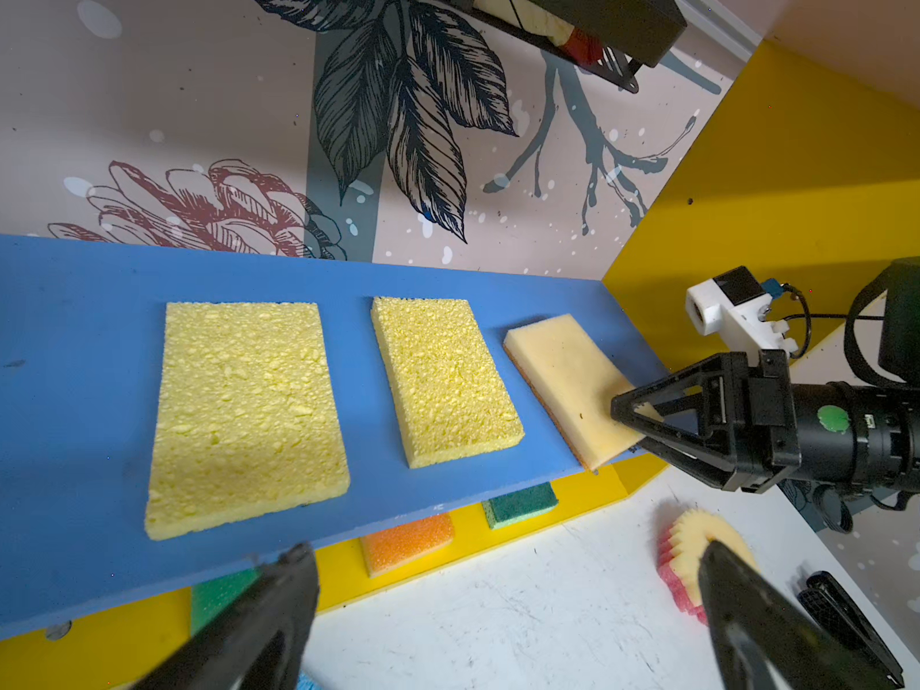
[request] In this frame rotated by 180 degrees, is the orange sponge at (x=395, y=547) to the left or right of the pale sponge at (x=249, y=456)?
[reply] Left.
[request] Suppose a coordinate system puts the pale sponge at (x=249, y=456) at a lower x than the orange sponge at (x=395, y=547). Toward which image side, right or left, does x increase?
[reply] Right.
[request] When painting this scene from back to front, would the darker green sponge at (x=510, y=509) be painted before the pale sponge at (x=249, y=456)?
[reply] Yes.
